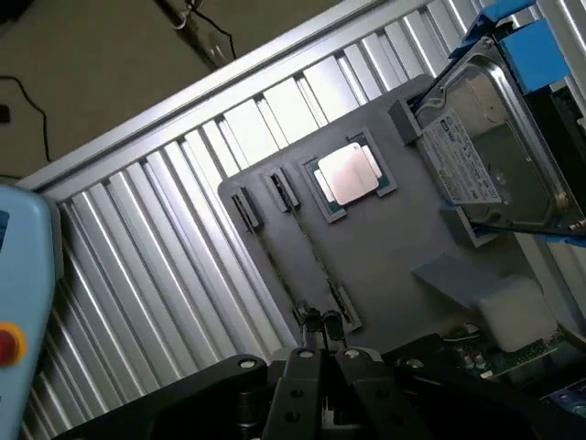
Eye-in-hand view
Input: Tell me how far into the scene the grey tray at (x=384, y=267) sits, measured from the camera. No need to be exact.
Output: 12 inches
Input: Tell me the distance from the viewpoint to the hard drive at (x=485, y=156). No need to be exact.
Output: 8 inches
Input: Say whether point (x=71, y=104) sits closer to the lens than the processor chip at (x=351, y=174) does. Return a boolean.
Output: False
